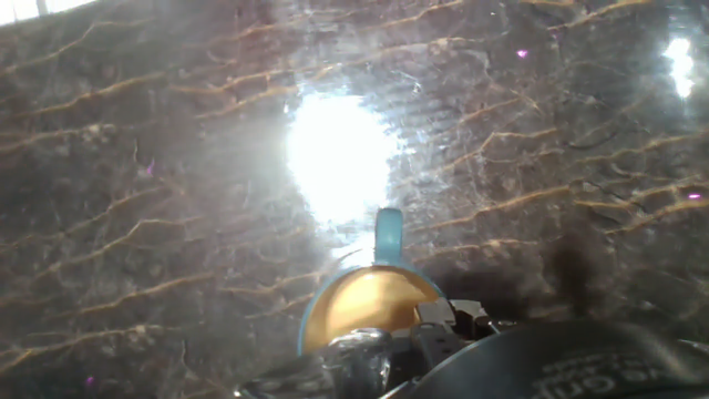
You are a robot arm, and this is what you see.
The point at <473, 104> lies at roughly 35.7 centimetres from the camera.
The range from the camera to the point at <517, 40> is 35.9 centimetres.
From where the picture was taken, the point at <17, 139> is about 36.3 centimetres away.
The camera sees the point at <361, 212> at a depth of 35.6 centimetres.
